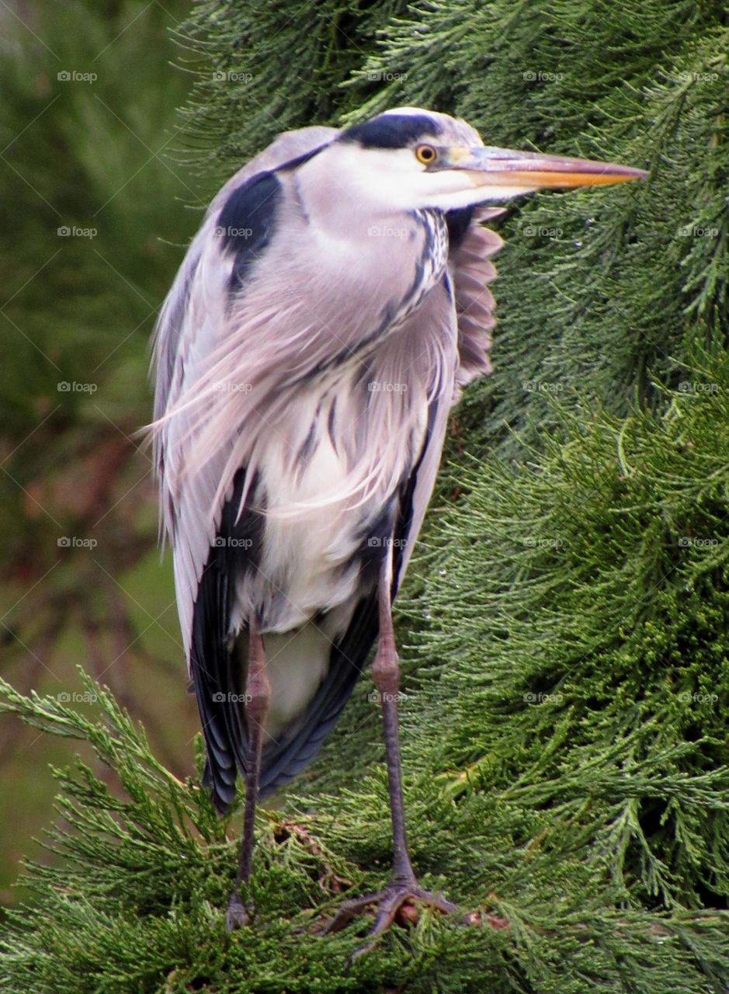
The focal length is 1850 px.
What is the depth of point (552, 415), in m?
1.494
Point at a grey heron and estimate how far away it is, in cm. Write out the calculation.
Location: (324, 429)
Edge pixels: (228, 925), (383, 113)
Apparent size = sqrt((383 - 228)**2 + (925 - 113)**2) = 827 px
Real size ~ 60.0 cm
Distance from the camera = focal length * real size / apparent size = 1850 * 60.0 / 827 = 134.2 cm
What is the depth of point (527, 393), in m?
1.553
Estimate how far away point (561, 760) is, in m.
1.285
